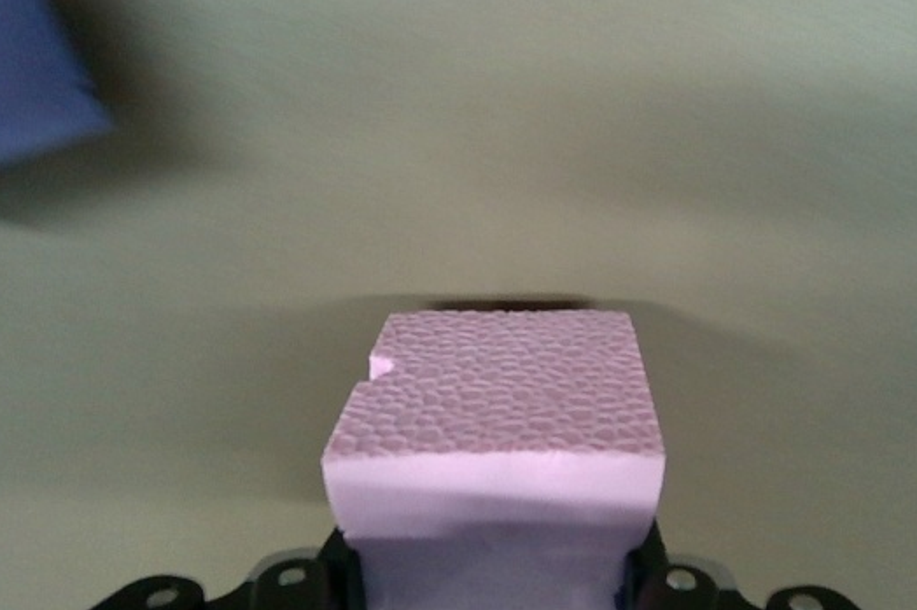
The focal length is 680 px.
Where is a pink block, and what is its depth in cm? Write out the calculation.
Position in the image: (496, 460)
Endpoints: (331, 503), (657, 503)
Size in the image = 657 - 331 = 326 px
Actual size ≈ 5.7 cm
Depth = focal length × actual size / size in the image = 680 × 5.7 / 326 = 11.9 cm
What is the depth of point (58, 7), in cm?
15.8
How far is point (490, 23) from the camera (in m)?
0.161
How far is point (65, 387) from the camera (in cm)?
19.3
